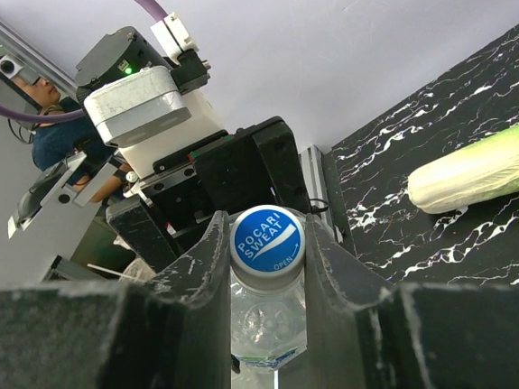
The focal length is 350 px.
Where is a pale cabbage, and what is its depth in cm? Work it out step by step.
Location: (491, 168)
Opposite edges: (481, 139), (500, 195)
Span in the image = √((500 - 481)² + (195 - 139)²) = 59 px
Real span ≈ 7.4 cm
Distance = focal length · real span / span in the image = 350 · 7.4 / 59 = 43.9 cm
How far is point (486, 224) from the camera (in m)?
0.453
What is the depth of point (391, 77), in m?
0.752
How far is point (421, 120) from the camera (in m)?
0.662
